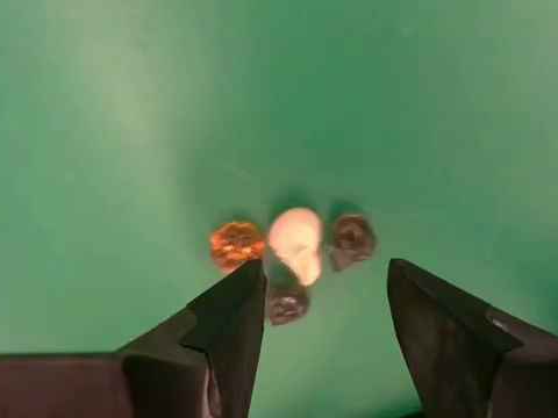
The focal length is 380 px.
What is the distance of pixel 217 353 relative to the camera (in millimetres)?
64

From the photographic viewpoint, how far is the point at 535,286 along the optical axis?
0.150 m

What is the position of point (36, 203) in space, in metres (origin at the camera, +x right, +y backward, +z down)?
(-0.085, -0.134, -0.002)

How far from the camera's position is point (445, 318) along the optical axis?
0.072 m

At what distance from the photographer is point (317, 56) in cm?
12.6

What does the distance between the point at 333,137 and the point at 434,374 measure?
0.082 m

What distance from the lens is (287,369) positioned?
154 mm

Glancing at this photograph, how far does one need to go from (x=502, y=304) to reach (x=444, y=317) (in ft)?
0.330

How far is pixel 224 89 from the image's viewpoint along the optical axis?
0.417 feet

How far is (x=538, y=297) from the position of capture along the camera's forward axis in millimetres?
151

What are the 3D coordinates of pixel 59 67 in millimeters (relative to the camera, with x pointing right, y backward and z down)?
(-71, -124, -46)

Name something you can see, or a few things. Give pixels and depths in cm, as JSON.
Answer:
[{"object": "cream skull", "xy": [297, 243], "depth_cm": 12.3}]

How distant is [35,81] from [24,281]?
0.235 feet

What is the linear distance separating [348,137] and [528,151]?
69 mm

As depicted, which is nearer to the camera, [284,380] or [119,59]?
[119,59]

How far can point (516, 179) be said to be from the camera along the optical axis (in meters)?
0.139
